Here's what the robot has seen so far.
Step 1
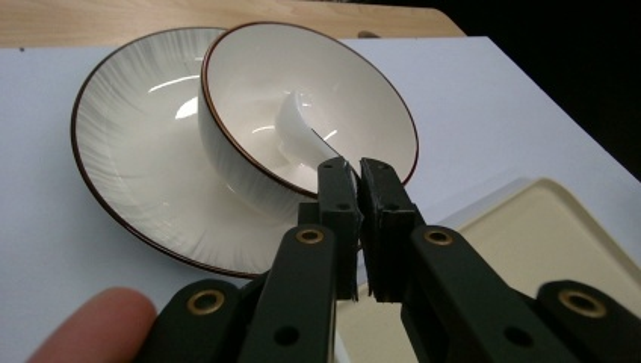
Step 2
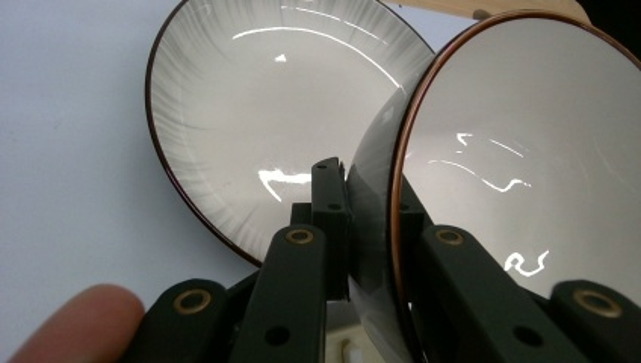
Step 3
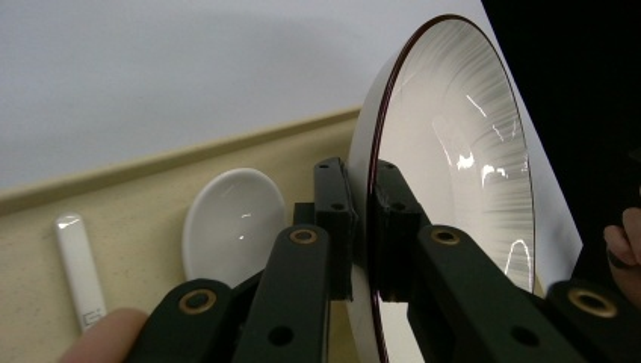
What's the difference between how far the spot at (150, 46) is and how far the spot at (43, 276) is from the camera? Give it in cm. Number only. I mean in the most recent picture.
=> 4.1
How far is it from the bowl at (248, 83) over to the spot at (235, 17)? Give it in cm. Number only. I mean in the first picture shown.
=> 19.2
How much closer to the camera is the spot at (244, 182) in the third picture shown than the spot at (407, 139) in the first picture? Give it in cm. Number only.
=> 5.3
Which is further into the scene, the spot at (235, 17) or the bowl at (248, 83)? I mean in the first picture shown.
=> spot at (235, 17)
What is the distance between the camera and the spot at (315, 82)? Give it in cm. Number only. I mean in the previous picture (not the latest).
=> 20.1
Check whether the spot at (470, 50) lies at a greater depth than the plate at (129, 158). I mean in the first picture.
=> yes
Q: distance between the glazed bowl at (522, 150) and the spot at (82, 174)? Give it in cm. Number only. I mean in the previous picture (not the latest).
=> 19.6
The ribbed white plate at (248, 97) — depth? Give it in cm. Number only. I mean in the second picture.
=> 17.8
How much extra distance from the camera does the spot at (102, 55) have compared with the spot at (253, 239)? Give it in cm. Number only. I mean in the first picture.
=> 3.9
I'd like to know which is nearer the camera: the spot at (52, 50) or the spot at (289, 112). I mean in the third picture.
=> spot at (52, 50)
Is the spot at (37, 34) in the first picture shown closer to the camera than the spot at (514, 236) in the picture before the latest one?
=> no
